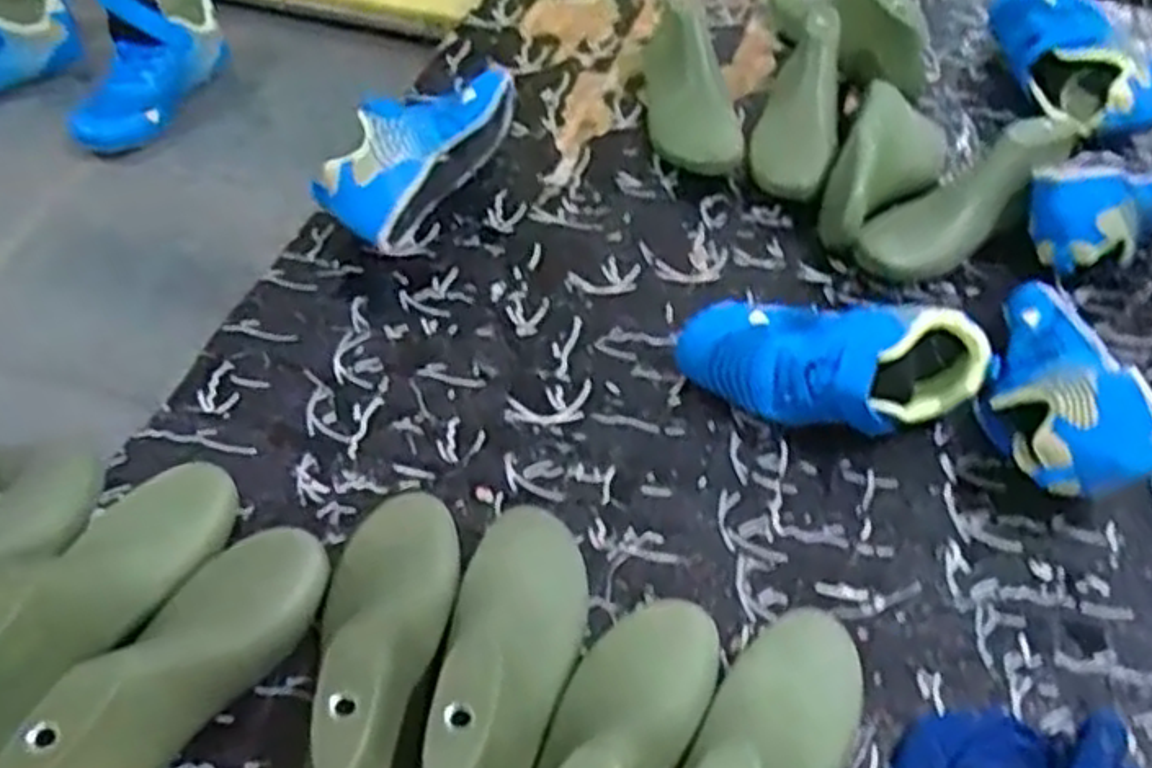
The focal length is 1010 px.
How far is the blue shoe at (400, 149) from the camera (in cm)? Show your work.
Opposite edges: (503, 67), (355, 238)
True size across the line of sight ~ 20.2 cm
Size in pixels = sqrt((503 - 355)**2 + (238 - 67)**2) = 226 px
Depth = focal length * true size / size in pixels = 1010 * 20.2 / 226 = 90.3 cm
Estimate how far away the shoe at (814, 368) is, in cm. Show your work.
Opposite edges: (676, 366), (988, 372)
True size across the line of sight ~ 23.4 cm
Size in pixels = sqrt((988 - 676)**2 + (372 - 366)**2) = 312 px
Depth = focal length * true size / size in pixels = 1010 * 23.4 / 312 = 75.8 cm
